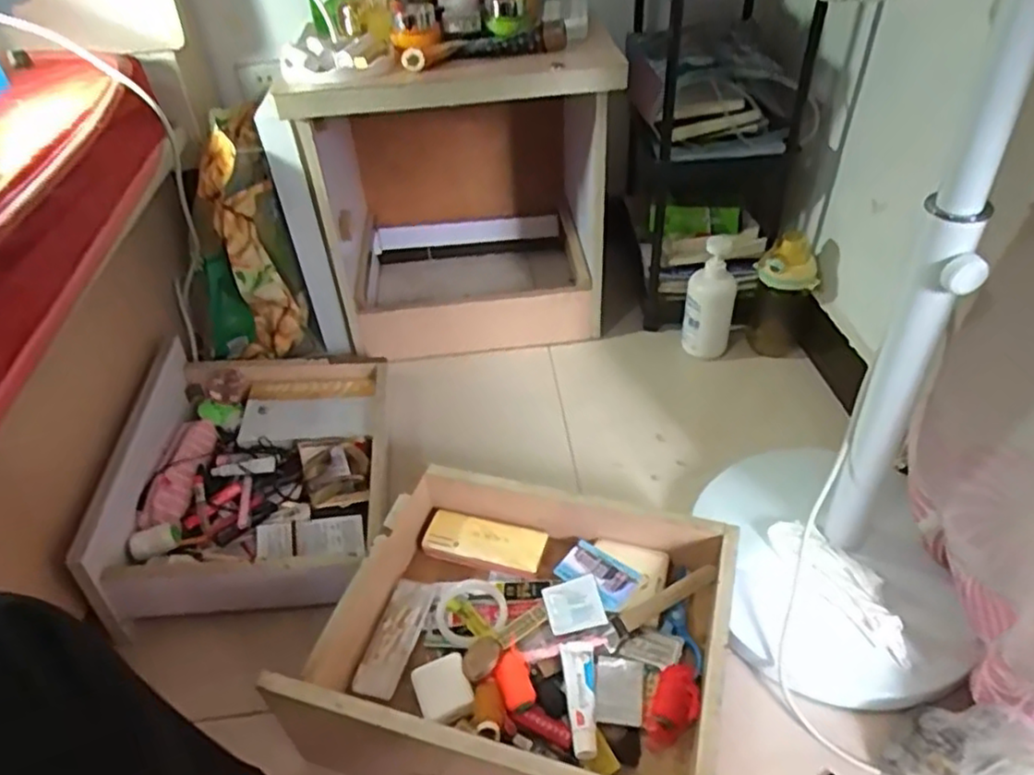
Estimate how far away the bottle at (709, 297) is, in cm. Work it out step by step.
Edges: (720, 235), (700, 359)
Actual size ≈ 19.9 cm
Apparent size = sqrt((720 - 700)^2 + (359 - 235)^2) = 126 px
Focal length ≈ 690 px
Depth = focal length * actual size / apparent size = 690 * 19.9 / 126 = 109.0 cm
